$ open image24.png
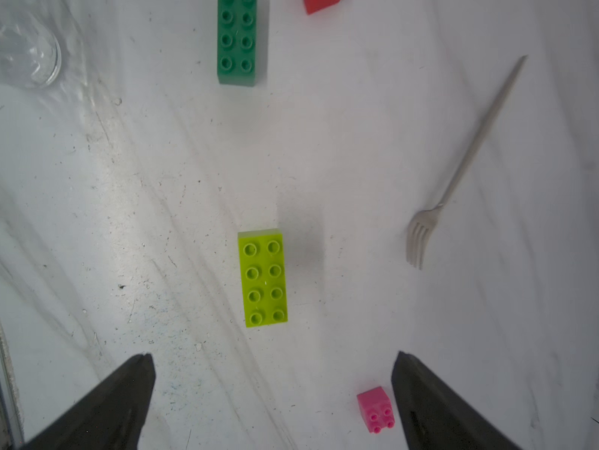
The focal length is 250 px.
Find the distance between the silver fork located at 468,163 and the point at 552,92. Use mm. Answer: It comes to 112 mm.
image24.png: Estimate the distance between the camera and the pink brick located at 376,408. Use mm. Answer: The camera is 291 mm from the pink brick located at 376,408.
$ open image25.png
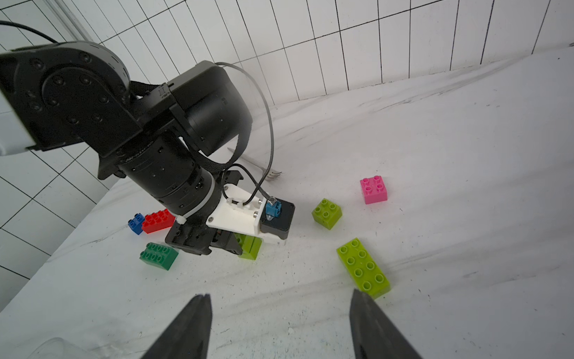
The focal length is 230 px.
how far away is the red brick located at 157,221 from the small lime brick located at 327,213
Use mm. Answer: I'd say 344 mm.
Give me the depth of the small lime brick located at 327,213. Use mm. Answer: I'd estimate 352 mm.
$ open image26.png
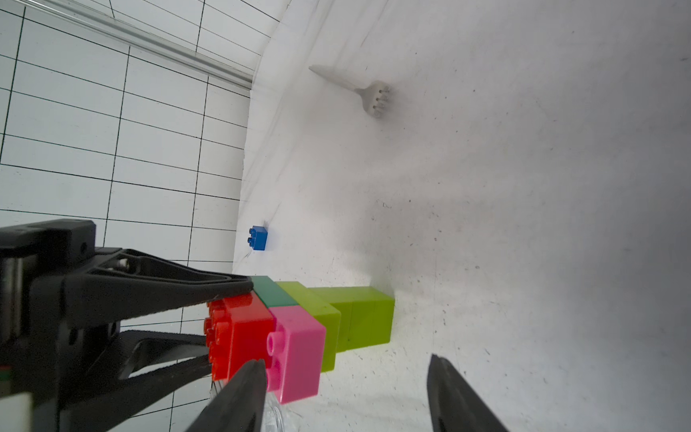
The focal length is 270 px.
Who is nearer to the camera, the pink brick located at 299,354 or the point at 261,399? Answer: the point at 261,399
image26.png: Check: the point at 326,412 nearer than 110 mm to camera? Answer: No
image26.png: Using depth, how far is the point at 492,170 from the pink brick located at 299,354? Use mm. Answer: Looks like 135 mm.
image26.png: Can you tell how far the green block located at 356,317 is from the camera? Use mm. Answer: I'd say 182 mm.
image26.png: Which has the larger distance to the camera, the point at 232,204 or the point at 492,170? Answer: My answer is the point at 232,204.
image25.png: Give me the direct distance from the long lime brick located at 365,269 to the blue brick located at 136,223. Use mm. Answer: They're about 455 mm apart.
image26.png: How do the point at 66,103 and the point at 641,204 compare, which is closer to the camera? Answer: The point at 641,204 is nearer.
